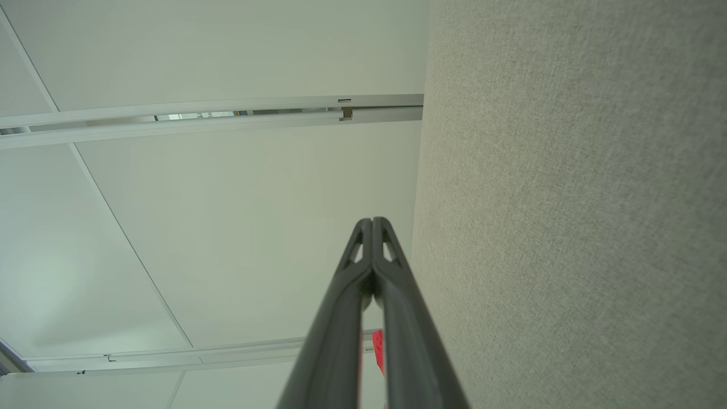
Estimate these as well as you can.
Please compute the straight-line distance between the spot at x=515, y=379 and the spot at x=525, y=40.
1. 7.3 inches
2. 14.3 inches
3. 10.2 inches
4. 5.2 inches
3
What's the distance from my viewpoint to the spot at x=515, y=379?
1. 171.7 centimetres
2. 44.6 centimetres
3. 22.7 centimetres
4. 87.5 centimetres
3
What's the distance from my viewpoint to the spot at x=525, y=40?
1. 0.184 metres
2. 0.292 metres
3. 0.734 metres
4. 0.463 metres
1
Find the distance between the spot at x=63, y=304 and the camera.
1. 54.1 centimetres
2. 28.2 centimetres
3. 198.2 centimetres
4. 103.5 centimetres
4
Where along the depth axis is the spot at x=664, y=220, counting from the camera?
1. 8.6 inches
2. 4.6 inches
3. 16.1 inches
2
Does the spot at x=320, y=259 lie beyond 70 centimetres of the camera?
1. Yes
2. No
1
